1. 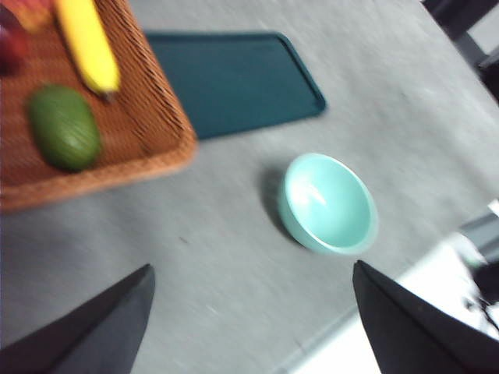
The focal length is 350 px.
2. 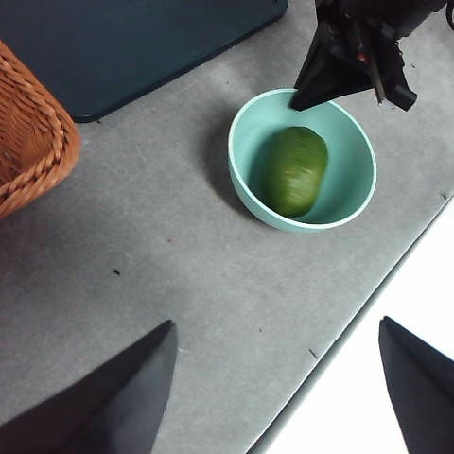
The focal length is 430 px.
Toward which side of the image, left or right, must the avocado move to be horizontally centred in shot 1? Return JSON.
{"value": "right"}
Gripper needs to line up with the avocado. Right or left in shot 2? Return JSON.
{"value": "right"}
